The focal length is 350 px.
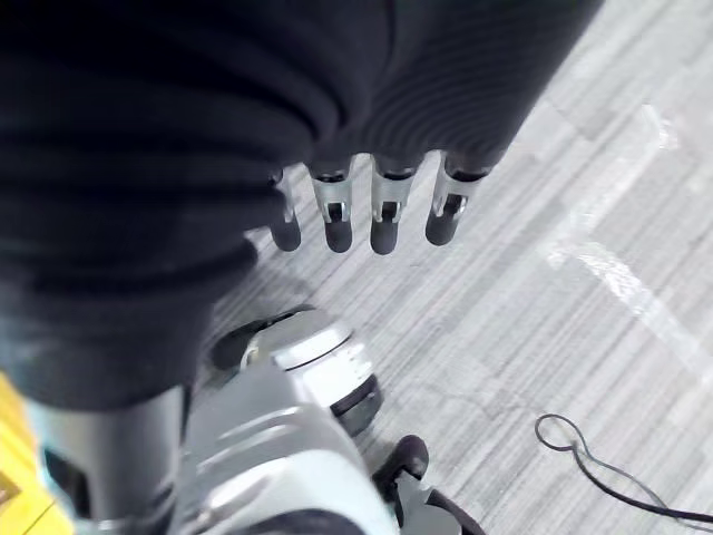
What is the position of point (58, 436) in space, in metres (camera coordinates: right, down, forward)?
(-0.050, 0.027, 0.063)

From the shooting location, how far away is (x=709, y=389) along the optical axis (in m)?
0.673

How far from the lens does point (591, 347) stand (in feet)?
2.157

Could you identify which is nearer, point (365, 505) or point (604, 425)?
point (365, 505)

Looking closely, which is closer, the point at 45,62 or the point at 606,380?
the point at 45,62

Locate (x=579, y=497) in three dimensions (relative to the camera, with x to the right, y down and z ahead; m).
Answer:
(0.440, 0.390, 0.643)

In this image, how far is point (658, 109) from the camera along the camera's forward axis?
2.229 ft

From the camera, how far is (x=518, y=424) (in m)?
0.638

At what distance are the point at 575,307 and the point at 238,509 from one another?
704 millimetres

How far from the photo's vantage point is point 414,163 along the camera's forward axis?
144mm

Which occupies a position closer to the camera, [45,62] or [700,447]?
[45,62]

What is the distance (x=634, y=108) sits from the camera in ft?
2.216

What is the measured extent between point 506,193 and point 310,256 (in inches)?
15.01

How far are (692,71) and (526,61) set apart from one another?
3.258ft

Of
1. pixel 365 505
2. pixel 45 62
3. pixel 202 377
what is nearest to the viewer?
pixel 45 62

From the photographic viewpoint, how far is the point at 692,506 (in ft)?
2.178

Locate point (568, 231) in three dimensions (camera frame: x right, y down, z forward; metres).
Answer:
(0.429, -0.100, 0.660)

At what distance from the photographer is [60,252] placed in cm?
4.9

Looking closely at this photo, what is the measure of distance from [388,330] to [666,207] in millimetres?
596

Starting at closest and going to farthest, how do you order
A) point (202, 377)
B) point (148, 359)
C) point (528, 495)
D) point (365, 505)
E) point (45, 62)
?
1. point (45, 62)
2. point (148, 359)
3. point (365, 505)
4. point (202, 377)
5. point (528, 495)

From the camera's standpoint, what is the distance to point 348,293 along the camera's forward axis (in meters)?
0.618

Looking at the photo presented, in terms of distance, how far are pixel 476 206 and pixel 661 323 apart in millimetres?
426

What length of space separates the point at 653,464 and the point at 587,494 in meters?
0.146
